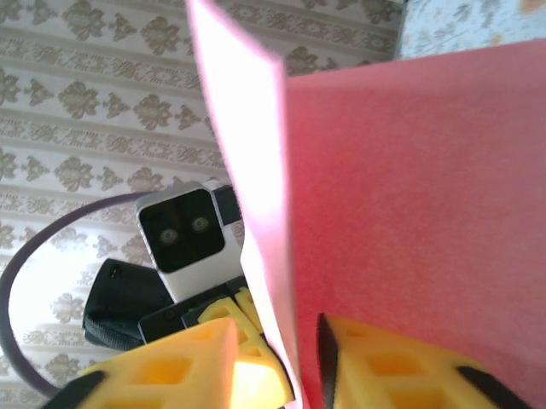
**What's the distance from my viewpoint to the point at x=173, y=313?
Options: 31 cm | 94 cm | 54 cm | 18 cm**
18 cm

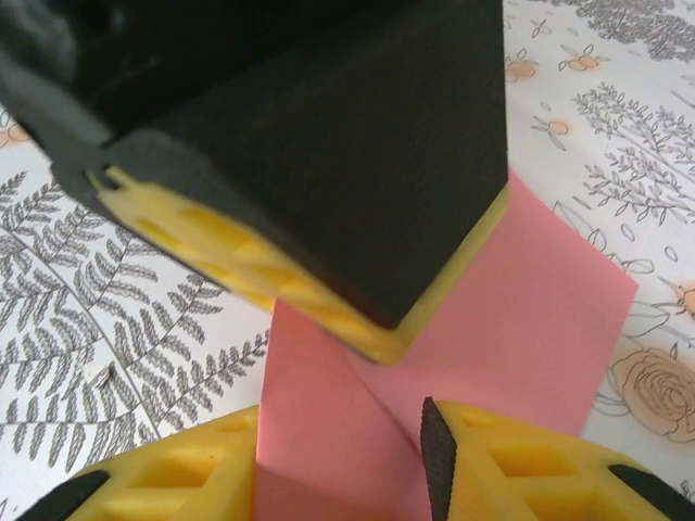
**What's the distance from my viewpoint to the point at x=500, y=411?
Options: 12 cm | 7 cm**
12 cm

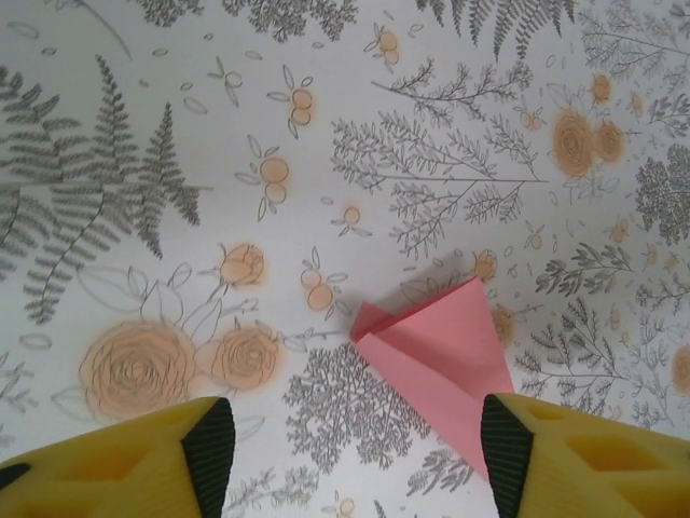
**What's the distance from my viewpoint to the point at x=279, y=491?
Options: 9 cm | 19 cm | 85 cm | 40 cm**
19 cm

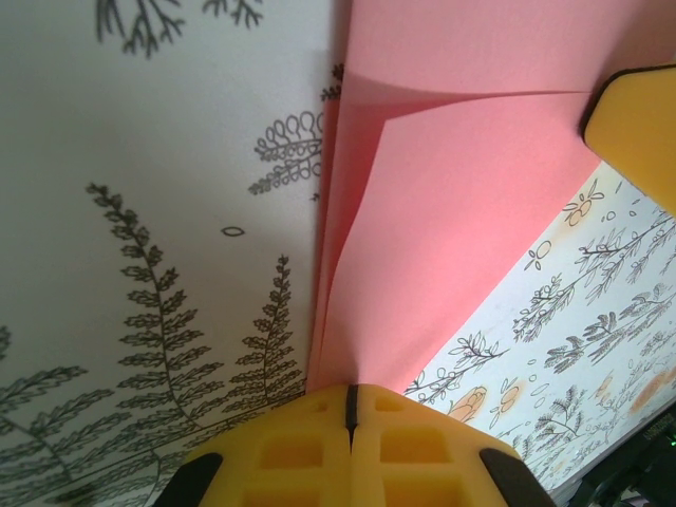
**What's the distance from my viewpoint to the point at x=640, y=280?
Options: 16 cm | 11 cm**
16 cm

